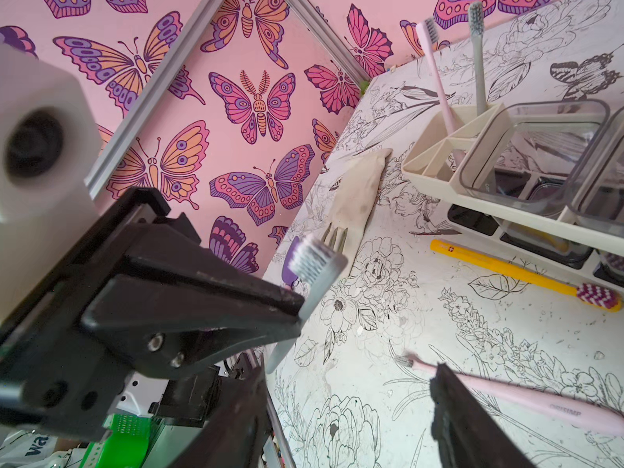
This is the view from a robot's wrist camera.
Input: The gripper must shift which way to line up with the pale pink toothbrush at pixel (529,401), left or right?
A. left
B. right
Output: B
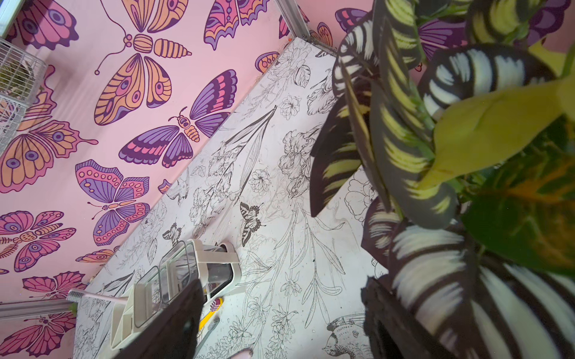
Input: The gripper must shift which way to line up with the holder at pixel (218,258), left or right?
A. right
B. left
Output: B
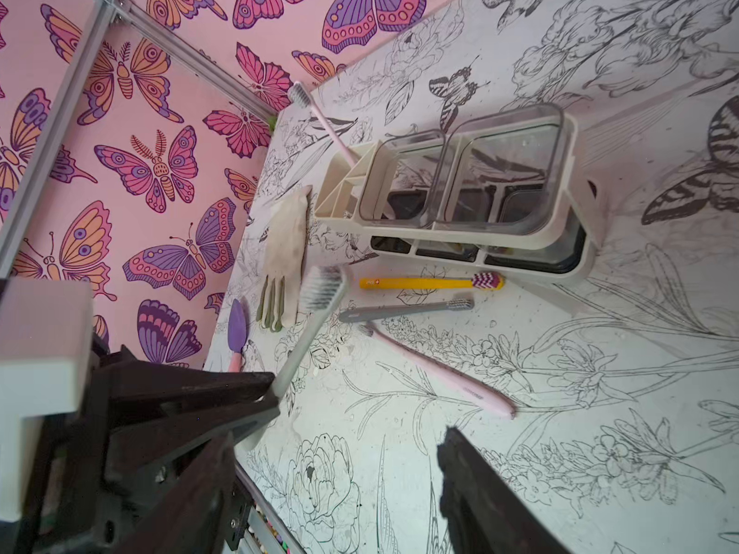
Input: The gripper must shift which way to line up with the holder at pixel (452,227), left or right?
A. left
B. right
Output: B
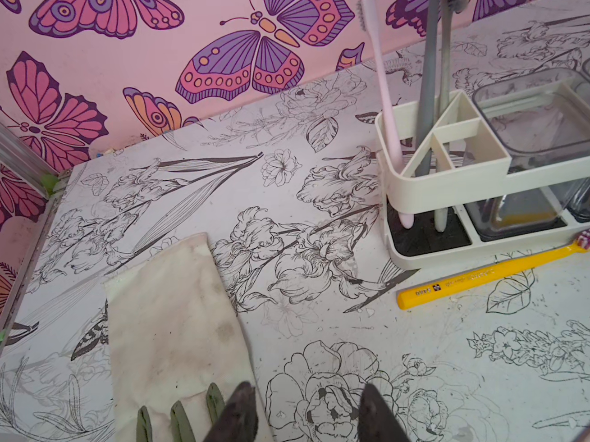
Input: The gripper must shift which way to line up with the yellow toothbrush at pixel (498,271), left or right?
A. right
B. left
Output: A
